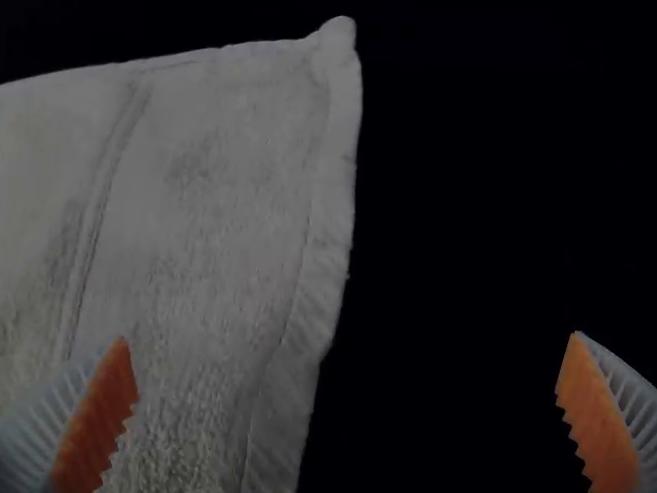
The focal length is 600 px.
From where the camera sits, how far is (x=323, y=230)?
0.171 m

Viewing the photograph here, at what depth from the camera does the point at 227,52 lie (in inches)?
8.48

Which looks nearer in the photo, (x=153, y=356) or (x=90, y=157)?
(x=153, y=356)

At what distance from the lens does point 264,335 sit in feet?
0.517

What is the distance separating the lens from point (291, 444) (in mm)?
139

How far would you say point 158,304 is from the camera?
0.168 meters

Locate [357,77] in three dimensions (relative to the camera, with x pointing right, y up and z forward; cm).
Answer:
(1.0, 5.8, 19.6)

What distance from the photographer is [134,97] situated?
0.212 meters

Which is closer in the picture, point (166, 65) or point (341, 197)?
point (341, 197)

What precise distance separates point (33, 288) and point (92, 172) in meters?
0.048

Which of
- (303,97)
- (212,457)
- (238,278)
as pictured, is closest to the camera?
(212,457)

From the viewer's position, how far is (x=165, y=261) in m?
0.175

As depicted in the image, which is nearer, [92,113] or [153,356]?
[153,356]

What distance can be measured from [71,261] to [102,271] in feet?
0.048

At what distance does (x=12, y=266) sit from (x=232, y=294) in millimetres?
91

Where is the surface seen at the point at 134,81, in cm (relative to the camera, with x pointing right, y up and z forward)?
(-7.8, 6.6, 21.7)

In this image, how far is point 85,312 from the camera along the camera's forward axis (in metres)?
0.172

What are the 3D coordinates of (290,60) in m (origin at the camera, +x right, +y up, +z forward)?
(-0.014, 0.068, 0.208)

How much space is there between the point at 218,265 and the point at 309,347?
3.9 centimetres

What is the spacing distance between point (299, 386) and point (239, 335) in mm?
24

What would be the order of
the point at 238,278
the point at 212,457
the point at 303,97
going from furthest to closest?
1. the point at 303,97
2. the point at 238,278
3. the point at 212,457

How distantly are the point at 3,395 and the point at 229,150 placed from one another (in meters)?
0.114

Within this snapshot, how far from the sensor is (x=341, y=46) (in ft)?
0.665
